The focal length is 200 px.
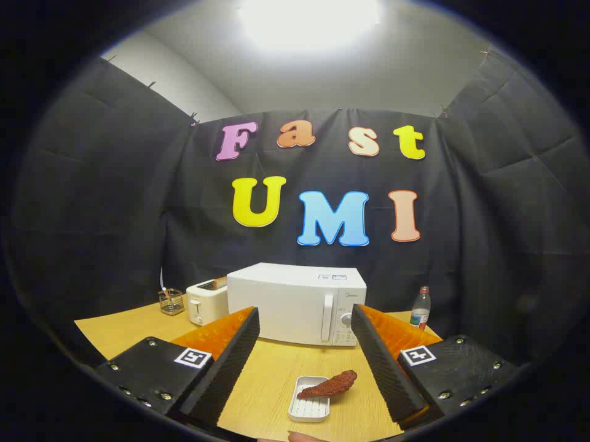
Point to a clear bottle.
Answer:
(420, 308)

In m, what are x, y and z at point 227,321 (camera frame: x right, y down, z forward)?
(-0.048, 0.078, 0.117)

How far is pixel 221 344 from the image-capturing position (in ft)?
0.279

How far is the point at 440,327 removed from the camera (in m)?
0.677

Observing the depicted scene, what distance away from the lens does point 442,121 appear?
890 mm

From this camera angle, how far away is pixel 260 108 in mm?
2376

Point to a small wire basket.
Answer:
(171,301)

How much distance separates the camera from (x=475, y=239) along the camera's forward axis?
0.646 meters

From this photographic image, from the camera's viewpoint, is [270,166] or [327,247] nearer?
[327,247]

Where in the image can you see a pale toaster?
[207, 302]

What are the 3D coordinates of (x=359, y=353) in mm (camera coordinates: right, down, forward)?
(171, 419, 417)

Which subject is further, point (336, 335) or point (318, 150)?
point (318, 150)

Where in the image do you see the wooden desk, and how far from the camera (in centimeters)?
(270, 374), 33.7 centimeters

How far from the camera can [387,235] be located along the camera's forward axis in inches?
34.58

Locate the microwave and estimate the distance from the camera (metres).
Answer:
(296,304), 0.483 metres

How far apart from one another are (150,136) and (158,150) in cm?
13.1

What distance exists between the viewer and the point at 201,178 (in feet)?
3.773

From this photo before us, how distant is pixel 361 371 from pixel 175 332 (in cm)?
58.3

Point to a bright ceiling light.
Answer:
[310, 21]

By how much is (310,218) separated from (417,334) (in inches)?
35.07

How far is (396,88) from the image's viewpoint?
1624mm

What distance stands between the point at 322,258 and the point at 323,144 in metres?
0.717

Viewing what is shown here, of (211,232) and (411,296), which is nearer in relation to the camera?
(411,296)
